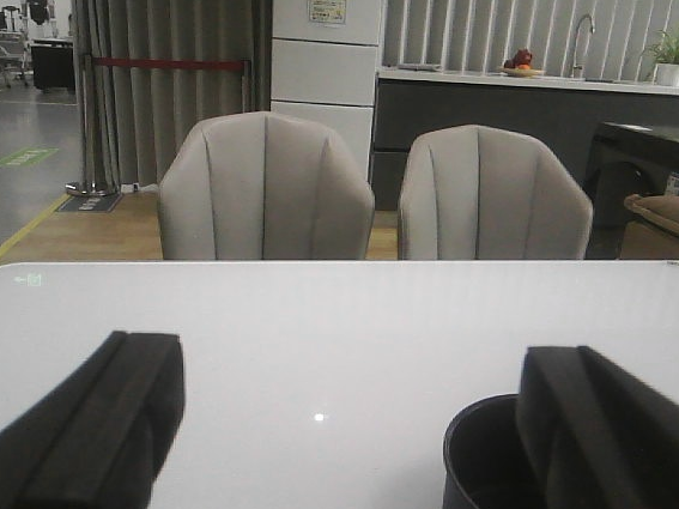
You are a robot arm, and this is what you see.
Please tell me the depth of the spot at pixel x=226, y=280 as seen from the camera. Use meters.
around 0.871m
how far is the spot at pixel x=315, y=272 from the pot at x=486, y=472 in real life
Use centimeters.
around 49.0cm
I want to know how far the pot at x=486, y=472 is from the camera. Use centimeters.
around 47.8cm
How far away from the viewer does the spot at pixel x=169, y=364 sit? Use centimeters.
around 10.4cm
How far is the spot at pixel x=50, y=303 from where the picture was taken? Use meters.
around 0.768m
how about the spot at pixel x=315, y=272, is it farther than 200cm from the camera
no
